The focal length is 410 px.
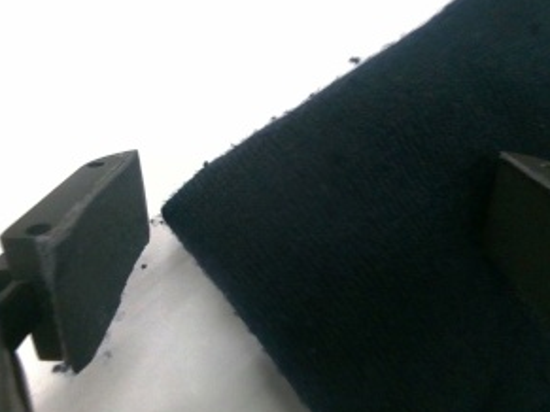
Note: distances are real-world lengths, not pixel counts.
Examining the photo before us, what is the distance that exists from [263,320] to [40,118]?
94mm

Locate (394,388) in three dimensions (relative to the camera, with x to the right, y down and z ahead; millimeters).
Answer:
(25, 39, 86)

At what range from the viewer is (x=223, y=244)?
105 millimetres

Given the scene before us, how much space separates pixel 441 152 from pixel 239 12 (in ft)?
0.316

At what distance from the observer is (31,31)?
0.140 metres

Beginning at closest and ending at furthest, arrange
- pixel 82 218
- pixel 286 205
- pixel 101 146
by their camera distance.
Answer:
1. pixel 82 218
2. pixel 286 205
3. pixel 101 146

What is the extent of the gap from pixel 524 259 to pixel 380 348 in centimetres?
3.6

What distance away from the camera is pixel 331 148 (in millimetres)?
112

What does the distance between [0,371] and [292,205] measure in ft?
0.230

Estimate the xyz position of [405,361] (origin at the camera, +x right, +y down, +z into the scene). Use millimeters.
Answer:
(28, 34, 87)

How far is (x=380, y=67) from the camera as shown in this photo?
4.72 inches

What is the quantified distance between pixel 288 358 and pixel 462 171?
0.062 metres

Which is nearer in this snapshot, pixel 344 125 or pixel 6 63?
pixel 344 125

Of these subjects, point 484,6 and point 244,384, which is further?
point 484,6

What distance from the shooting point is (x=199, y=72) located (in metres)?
0.144

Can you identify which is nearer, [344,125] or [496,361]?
[496,361]

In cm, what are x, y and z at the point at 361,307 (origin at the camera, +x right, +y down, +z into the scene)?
(1.9, 2.2, 8.7)

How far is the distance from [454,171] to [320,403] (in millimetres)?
66

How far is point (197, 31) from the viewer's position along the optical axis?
0.494 ft

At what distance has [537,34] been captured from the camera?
0.432ft

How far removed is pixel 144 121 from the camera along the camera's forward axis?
0.443 feet

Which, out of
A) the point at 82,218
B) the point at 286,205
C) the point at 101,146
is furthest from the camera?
the point at 101,146

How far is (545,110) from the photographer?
4.69 inches
